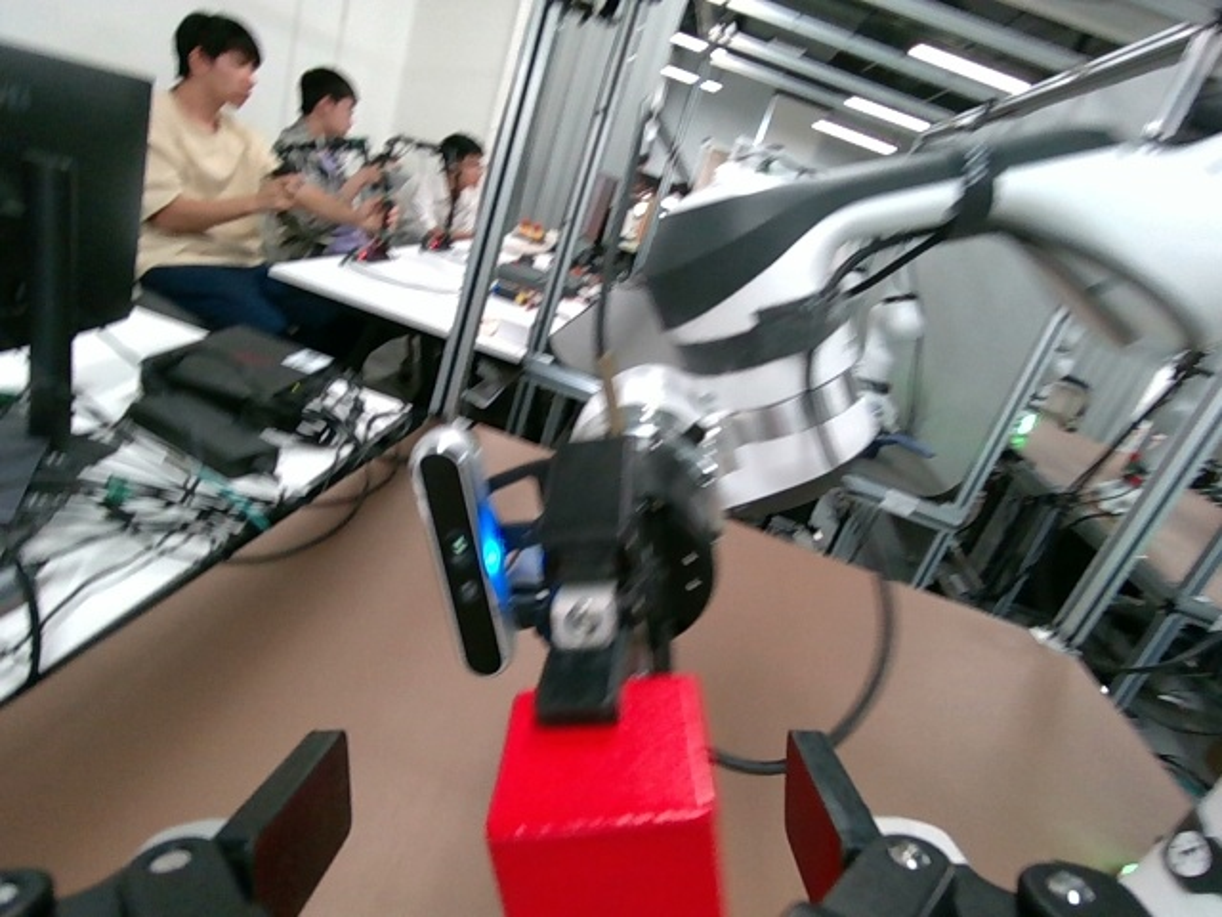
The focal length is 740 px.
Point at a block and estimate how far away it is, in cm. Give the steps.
Pixel: (606, 801)
Edge pixels: (489, 806), (716, 794)
Apparent span = √((716 - 489)² + (806 - 794)²) = 227 px
True span ≈ 8.0 cm
Depth = focal length · true span / apparent span = 740 · 8.0 / 227 = 26.1 cm
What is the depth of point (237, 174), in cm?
231.0
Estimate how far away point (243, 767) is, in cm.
56.2
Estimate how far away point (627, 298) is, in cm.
55.6
